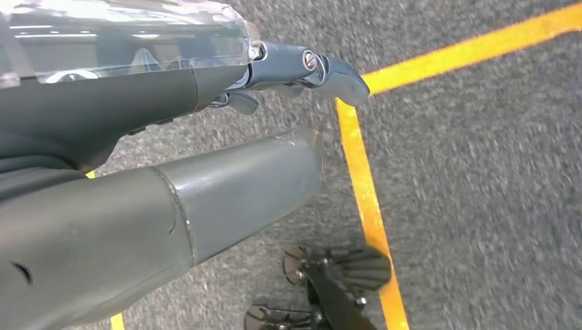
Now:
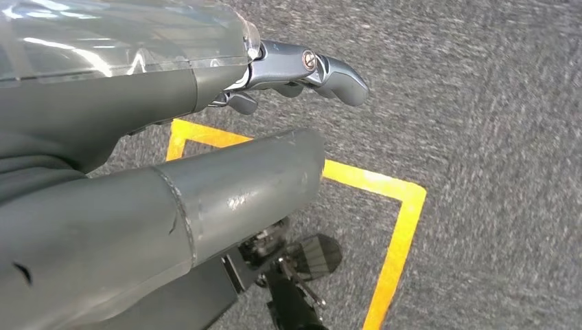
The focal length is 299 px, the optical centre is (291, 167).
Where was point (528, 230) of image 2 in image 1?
out of view
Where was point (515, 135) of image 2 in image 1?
out of view
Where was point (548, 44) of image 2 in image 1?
out of view
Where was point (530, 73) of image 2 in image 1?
out of view
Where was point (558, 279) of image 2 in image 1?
out of view
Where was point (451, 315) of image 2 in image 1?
out of view
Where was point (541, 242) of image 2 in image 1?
out of view
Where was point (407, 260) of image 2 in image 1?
out of view
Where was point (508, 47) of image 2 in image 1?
out of view
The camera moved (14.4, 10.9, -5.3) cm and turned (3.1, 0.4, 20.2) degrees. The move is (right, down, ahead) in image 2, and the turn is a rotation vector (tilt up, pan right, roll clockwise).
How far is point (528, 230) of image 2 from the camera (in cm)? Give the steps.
In image 1: out of view, so can't triangulate
Depth by eye ≈ 41.0 cm
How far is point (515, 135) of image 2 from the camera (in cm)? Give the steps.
In image 1: out of view, so can't triangulate
Depth by eye ≈ 39.1 cm
